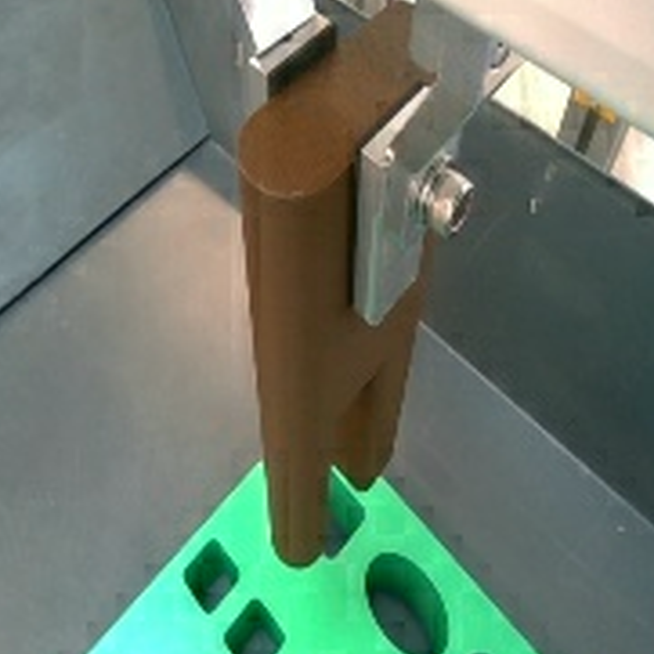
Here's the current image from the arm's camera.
depth from camera for pixel (135, 500)
Round it.
=> 40 centimeters
Work out how far pixel (207, 200) is from the camera's viewpoint. Round it.
=> 55 centimeters
How far does pixel (175, 218) lie from the point of view of this shot? Round it.
=> 53 centimeters
Could you estimate how far pixel (565, 341) is from the camera? Round it.
=> 41 centimeters
What's nearer the camera in this picture, pixel (27, 612) or pixel (496, 366)?
=> pixel (27, 612)
Along the viewing direction, how far away is pixel (572, 619)? Round it.
=> 38 centimeters
